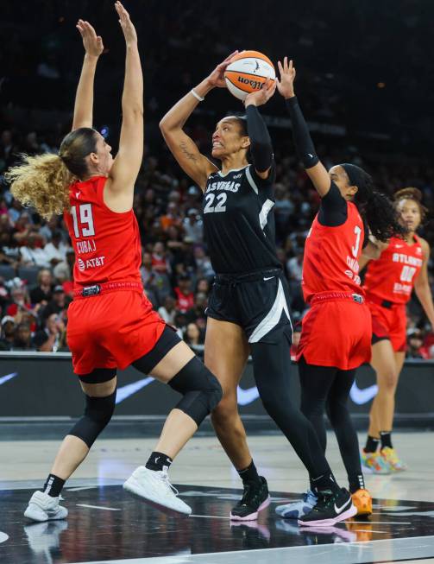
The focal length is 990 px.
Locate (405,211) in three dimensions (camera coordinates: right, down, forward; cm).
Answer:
(173, -65, 909)

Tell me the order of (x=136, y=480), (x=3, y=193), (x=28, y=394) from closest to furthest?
1. (x=136, y=480)
2. (x=28, y=394)
3. (x=3, y=193)

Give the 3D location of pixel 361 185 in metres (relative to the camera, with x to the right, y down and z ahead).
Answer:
(0.94, -0.63, 6.42)

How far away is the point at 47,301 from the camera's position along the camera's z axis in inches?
570

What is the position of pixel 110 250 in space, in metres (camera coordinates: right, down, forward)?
(-0.58, -0.17, 5.34)

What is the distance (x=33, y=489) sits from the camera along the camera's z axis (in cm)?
722

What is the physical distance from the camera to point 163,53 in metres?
22.9

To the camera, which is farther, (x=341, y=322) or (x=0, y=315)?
(x=0, y=315)

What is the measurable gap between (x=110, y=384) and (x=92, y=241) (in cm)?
87

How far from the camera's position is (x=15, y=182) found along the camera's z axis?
5.53 meters

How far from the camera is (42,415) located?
1219 cm

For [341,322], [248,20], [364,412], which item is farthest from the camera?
[248,20]

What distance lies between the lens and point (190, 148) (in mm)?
6250

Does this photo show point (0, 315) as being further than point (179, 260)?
No

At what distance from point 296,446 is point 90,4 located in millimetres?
15911

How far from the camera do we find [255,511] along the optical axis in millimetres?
5773

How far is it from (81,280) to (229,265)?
88 cm

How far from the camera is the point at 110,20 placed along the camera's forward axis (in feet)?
66.3

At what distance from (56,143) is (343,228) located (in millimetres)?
14873

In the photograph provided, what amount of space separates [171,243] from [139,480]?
542 inches

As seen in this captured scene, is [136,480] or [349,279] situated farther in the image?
[349,279]

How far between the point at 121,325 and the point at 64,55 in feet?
57.5

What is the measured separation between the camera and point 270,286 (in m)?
5.69
